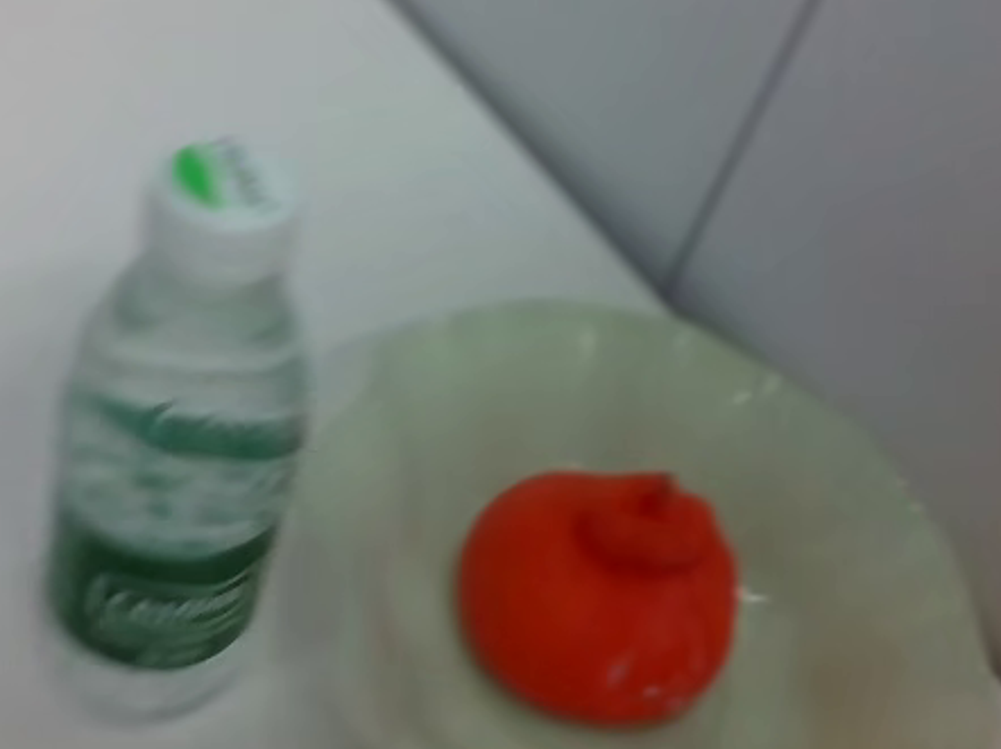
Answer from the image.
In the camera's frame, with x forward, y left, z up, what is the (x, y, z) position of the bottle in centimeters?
(31.6, 7.0, -2.1)

